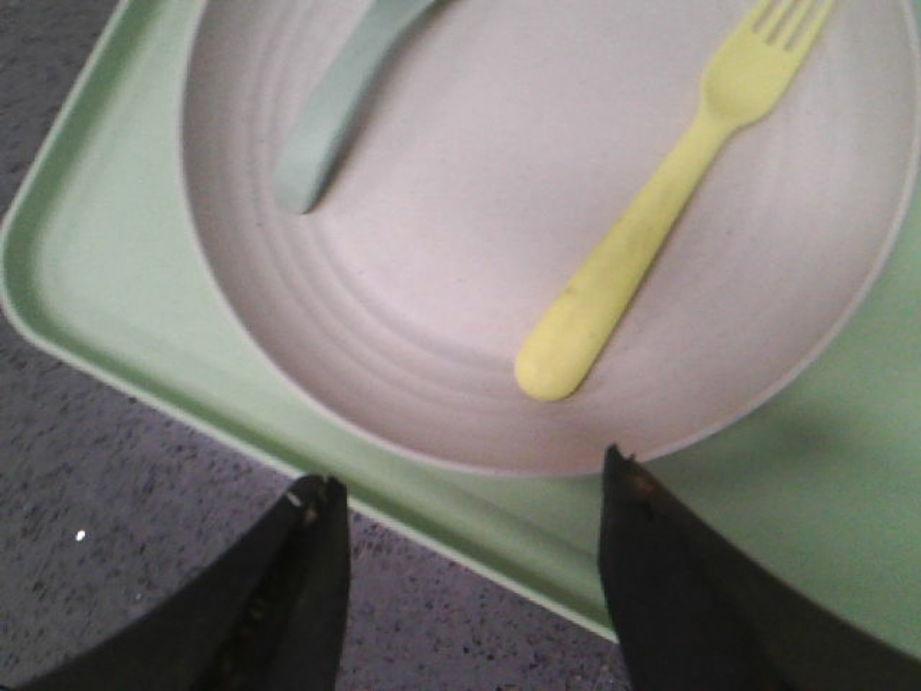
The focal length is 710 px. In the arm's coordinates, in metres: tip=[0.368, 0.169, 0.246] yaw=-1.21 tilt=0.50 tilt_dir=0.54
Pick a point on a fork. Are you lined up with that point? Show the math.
Fork: pixel (750, 72)
Going straight down, the gripper lands at: (504, 479)
Error right in the picture ≈ 0.084 m
Error up in the picture ≈ 0.130 m
Picture right, in the arm's axes = (cos(yaw), sin(yaw)) = (cos(-1.21), sin(-1.21)) = (0.353, -0.936)
Picture up, in the arm's axes = (-sin(yaw), cos(yaw)) = (0.936, 0.353)
Move = error right · picture right + error up · picture up = 0.084 · (0.353, -0.936) + 0.130 · (0.936, 0.353) = (0.151, -0.033) m
Goal = tip + move = (0.368, 0.169) + (0.151, -0.033) = (0.519, 0.136) m
Distance to move = √(0.151² + (-0.033)²) = 0.155 m
Lined up (within 0.02 m)? 0.155 ≥ 0.02, so no
